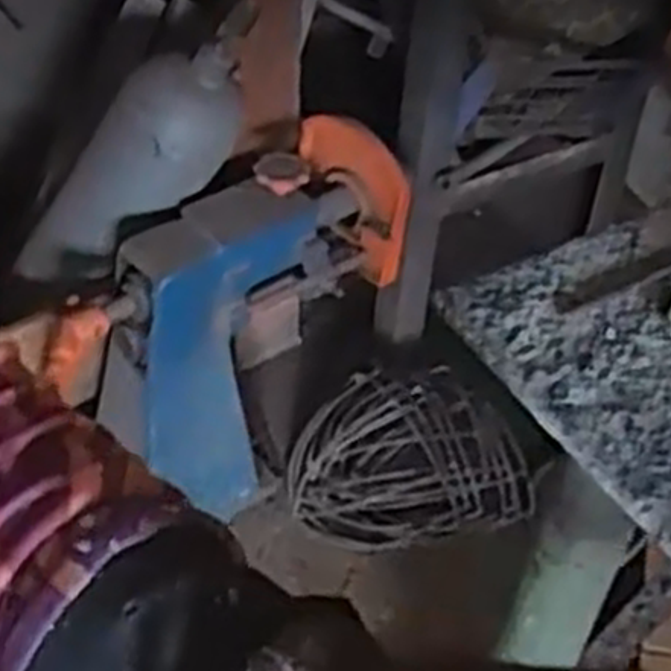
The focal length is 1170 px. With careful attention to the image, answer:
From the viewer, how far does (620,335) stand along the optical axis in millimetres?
595

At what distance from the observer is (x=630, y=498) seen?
528 mm

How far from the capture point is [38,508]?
0.273 meters

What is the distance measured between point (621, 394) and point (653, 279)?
7.9 cm

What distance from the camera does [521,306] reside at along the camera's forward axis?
1.965 ft

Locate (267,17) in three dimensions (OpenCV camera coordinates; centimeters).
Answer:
(-7.9, -37.6, 135.7)

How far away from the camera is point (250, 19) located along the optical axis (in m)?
1.298

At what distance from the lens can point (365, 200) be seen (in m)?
1.458

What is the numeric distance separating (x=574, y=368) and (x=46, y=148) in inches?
61.17

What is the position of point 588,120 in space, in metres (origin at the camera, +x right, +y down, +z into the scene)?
(0.333, -0.290, 1.599)

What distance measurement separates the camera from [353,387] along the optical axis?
164.9cm

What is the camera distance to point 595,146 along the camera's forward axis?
1.683 m

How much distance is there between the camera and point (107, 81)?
1774mm

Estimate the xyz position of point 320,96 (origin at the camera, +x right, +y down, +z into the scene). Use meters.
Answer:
(-0.022, -0.361, 1.753)
